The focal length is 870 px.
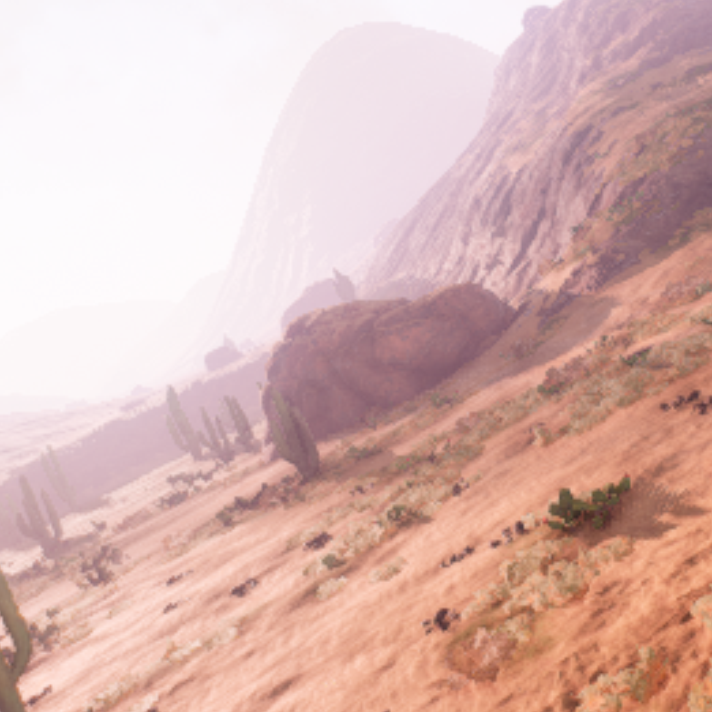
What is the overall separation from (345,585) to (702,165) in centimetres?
2739

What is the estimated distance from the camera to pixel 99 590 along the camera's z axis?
2839 centimetres

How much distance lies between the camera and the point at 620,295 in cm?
3117

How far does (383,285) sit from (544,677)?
72157 mm

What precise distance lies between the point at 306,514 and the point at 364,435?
903 cm

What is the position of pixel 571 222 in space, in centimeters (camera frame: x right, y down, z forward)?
(1139, -697, 4437)

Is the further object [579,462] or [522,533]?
[579,462]

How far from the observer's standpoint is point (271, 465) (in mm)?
37687

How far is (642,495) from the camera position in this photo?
495 inches

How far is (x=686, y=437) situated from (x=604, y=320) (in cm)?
1603

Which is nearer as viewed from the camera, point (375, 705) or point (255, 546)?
point (375, 705)

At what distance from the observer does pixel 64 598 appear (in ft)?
100.0

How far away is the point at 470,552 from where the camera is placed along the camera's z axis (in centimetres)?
1422

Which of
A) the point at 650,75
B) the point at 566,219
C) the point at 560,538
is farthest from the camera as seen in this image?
the point at 650,75

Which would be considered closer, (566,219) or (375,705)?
(375,705)

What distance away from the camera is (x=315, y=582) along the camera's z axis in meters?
17.3

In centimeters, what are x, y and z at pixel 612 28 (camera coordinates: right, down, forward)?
(2180, -2777, 6853)

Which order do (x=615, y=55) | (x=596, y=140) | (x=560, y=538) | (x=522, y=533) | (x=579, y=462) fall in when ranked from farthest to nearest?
(x=615, y=55) > (x=596, y=140) > (x=579, y=462) > (x=522, y=533) > (x=560, y=538)

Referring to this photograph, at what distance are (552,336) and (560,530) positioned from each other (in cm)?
1999

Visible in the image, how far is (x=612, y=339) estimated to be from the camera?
2610 centimetres

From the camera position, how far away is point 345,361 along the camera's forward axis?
123 feet

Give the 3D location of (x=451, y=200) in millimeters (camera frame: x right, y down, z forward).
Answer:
(8713, -13972, 77007)

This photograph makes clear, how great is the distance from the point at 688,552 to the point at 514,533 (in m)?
4.14
